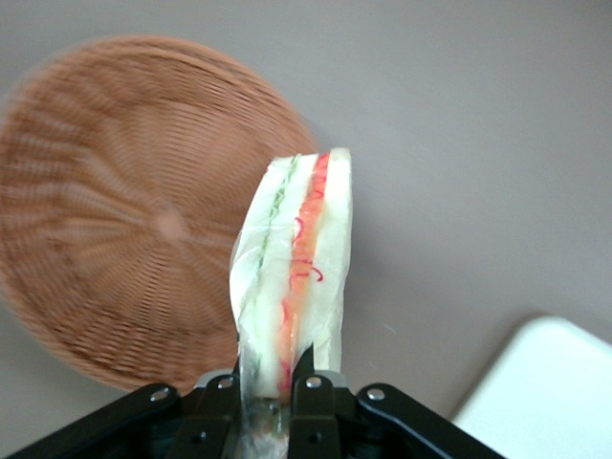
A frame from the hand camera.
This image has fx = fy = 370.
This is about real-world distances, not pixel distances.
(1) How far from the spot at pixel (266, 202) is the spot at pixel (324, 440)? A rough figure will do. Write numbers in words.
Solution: Four inches.
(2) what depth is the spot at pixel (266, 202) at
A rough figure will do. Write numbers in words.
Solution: Seven inches.
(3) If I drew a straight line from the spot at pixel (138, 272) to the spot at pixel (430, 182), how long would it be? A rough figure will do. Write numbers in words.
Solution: Eleven inches.
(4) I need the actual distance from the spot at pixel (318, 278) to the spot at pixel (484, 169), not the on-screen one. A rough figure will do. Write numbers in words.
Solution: Ten inches.
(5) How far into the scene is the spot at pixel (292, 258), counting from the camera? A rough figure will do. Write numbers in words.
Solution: Six inches.
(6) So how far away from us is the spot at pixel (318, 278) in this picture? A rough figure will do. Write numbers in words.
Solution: Six inches.
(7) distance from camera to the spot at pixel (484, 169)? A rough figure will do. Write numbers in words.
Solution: Thirteen inches.
